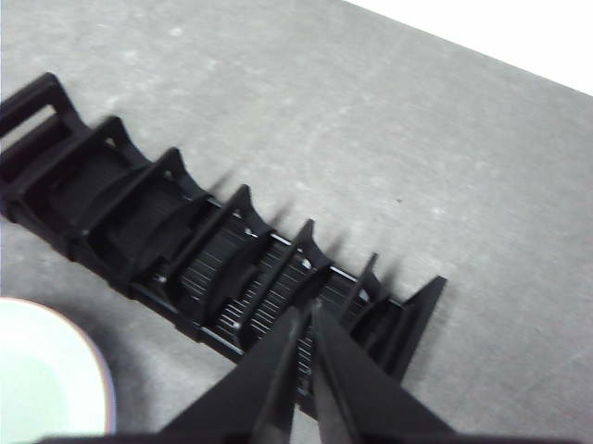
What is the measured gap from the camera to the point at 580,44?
0.50 metres

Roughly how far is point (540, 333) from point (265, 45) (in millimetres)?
459

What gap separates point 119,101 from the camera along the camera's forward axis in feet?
1.58

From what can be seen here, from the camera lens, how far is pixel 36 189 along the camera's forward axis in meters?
0.34

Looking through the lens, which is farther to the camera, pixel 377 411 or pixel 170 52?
pixel 170 52

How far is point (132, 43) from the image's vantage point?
539 mm

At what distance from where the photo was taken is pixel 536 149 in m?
0.48

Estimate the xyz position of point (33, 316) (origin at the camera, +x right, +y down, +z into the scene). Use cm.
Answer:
(-20.7, 7.4, 32.1)

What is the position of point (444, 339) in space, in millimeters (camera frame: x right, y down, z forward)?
(120, 102, 357)

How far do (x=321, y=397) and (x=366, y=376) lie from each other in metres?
0.03

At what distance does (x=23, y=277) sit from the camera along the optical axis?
36.4cm

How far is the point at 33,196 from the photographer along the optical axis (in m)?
0.34

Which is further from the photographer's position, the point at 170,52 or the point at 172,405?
the point at 170,52

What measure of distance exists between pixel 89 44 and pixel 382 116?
37.9 cm

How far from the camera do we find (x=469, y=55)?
570mm

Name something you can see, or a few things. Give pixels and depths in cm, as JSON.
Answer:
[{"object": "rack", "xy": [185, 251], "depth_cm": 30.7}]

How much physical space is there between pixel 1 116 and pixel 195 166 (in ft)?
0.56

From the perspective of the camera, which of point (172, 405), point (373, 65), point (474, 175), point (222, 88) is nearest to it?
point (172, 405)
